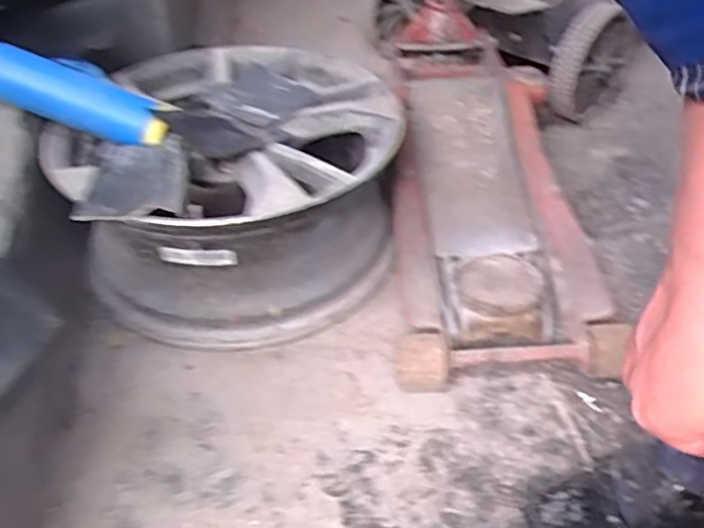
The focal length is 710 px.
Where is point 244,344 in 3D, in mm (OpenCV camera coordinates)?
(-126, 94, 832)

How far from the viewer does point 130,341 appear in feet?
2.779

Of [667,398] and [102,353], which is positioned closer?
[667,398]

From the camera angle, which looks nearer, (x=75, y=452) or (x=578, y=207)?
(x=75, y=452)

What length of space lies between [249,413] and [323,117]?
367 millimetres

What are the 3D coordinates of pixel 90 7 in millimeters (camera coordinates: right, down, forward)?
(-329, -323, 899)

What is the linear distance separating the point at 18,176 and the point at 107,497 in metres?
0.347

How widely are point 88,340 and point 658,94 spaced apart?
1.021 m

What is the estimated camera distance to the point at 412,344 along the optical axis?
77.4 cm

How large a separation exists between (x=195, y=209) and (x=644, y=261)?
603mm

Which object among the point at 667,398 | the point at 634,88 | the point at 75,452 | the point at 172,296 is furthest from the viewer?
the point at 634,88

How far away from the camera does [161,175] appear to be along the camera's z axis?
75.3 centimetres

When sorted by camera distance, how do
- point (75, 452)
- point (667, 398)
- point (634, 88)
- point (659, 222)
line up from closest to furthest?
point (667, 398) < point (75, 452) < point (659, 222) < point (634, 88)

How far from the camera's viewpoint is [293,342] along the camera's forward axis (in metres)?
0.846

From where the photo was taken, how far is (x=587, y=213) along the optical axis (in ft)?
3.379

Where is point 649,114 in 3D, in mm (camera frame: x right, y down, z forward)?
(514, -258, 1237)

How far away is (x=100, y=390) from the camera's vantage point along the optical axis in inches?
31.26

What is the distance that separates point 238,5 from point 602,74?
79.1 centimetres

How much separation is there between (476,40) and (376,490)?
781 millimetres

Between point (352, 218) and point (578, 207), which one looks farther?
point (578, 207)

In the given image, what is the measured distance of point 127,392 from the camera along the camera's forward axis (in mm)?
787

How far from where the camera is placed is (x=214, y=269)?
799mm

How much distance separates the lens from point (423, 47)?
116.6 centimetres
